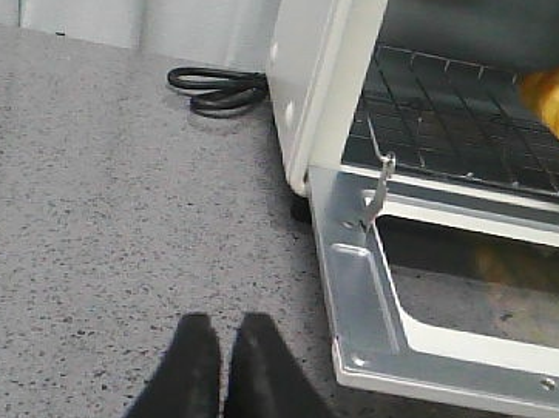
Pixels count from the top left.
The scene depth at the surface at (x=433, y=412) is 33.0cm.
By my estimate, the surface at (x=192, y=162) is 48.5cm from the camera.
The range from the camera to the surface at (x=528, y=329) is 40.2cm.
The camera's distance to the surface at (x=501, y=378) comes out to 30.2cm.
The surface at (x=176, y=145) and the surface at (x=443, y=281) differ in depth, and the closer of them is the surface at (x=443, y=281).
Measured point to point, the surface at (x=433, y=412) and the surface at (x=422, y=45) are 36.4cm apart.
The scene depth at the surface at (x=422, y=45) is 61.8cm.
